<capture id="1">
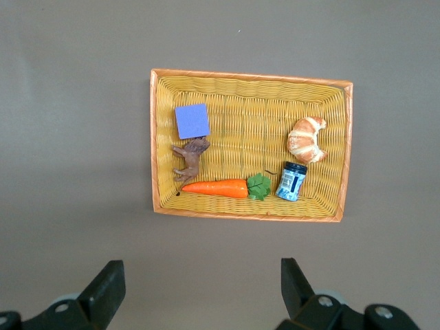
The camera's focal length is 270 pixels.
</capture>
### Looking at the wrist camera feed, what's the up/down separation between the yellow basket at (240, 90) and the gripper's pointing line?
169 millimeters up

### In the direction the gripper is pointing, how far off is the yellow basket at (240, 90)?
approx. 398 millimeters

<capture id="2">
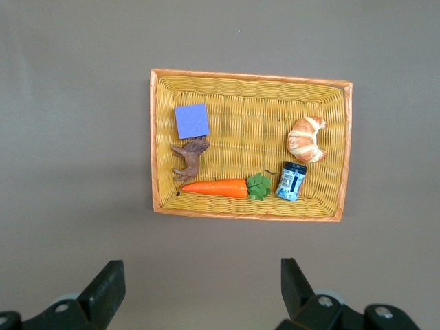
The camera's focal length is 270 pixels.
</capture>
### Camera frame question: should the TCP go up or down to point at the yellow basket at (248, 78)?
up

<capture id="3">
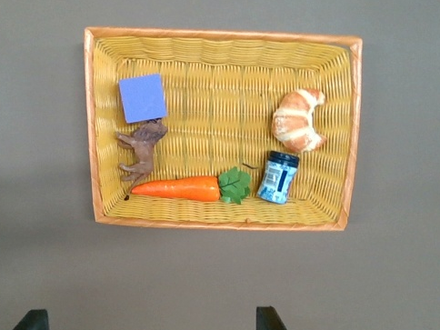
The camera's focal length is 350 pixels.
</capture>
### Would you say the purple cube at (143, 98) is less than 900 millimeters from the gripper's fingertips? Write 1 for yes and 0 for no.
1

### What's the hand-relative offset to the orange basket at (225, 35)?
80 millimeters to the right, then 225 millimeters up, then 342 millimeters forward

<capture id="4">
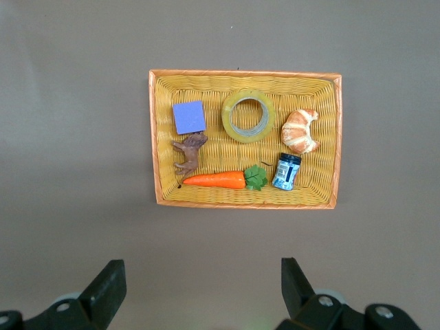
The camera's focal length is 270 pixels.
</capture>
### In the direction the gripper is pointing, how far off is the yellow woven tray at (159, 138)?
approx. 407 millimeters

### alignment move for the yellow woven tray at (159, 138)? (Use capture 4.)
117 millimeters to the left, then 73 millimeters up

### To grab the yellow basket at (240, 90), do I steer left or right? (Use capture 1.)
right

